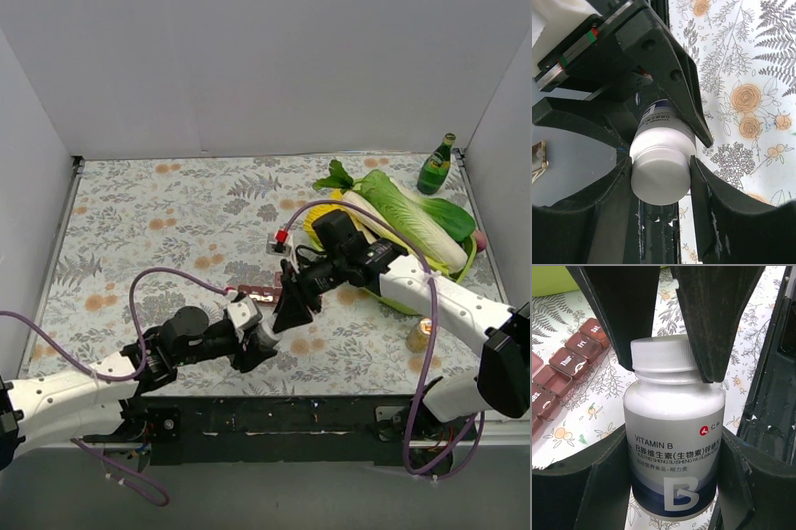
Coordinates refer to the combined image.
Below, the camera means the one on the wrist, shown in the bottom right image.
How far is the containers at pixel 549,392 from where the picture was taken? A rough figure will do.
25 centimeters
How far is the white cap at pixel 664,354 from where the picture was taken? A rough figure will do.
8 centimeters
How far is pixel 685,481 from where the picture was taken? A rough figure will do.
10 centimeters
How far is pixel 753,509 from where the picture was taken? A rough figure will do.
6 centimeters
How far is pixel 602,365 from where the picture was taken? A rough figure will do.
29 centimeters
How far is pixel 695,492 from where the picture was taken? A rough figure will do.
10 centimeters
